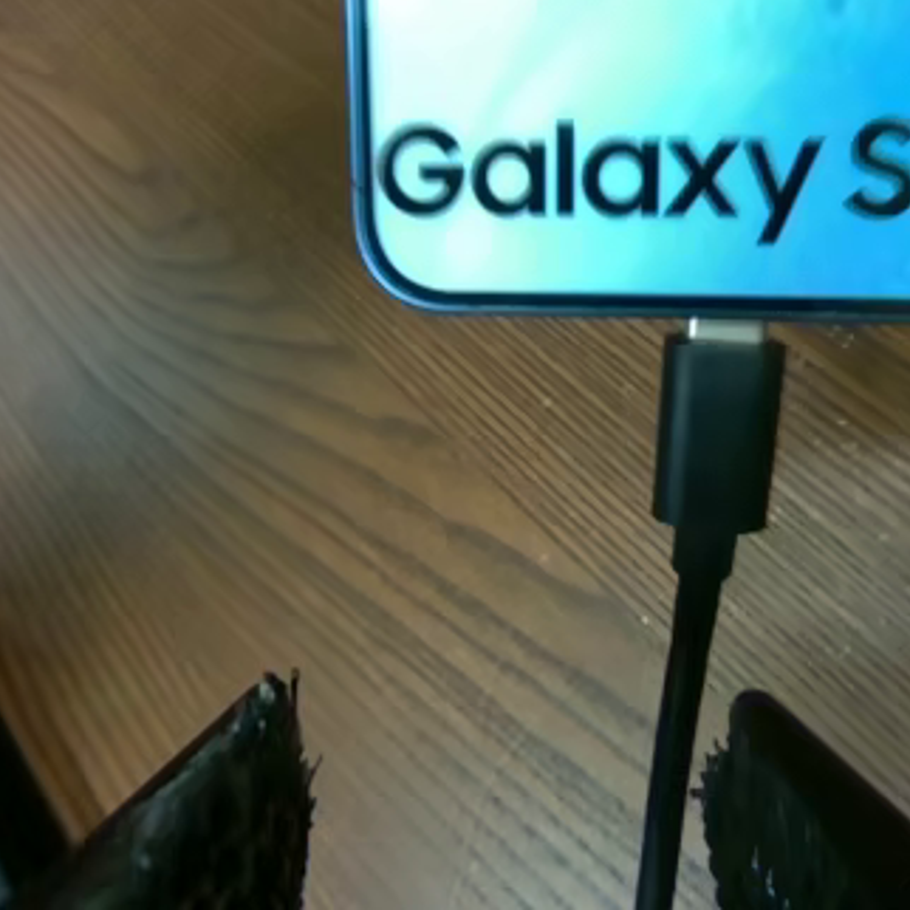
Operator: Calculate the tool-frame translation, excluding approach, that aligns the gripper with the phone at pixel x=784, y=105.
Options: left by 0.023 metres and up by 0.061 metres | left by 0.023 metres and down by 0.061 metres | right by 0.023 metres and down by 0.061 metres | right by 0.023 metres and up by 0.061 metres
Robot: right by 0.023 metres and up by 0.061 metres
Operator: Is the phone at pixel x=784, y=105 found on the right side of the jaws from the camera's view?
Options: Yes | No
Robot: Yes
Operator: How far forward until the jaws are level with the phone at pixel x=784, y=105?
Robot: 0.014 metres.
